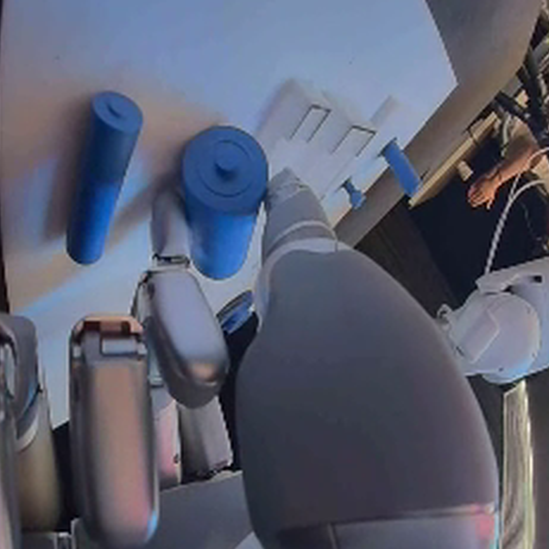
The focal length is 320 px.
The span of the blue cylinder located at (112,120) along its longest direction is 47 mm.
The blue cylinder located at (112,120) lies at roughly 73 mm from the camera.
